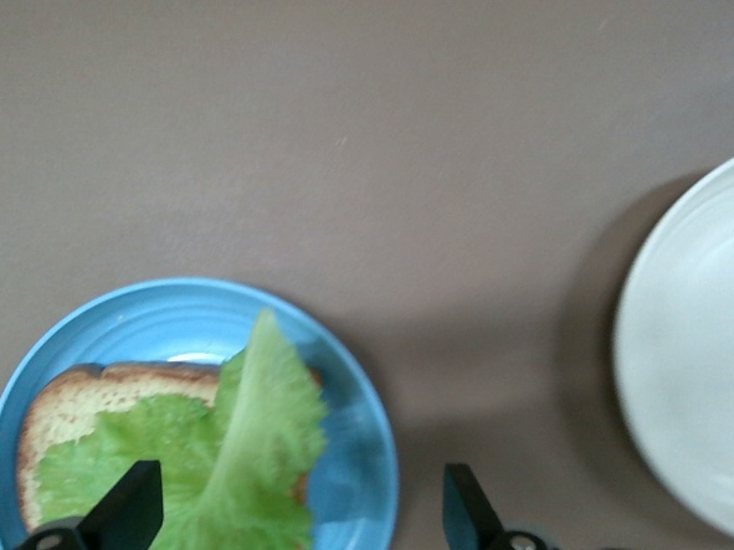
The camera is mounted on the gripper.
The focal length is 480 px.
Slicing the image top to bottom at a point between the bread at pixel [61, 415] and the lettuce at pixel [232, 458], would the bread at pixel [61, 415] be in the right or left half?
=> left
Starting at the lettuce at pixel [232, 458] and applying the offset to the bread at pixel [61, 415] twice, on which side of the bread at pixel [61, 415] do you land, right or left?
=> left
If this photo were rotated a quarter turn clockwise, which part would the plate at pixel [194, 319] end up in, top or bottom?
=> top
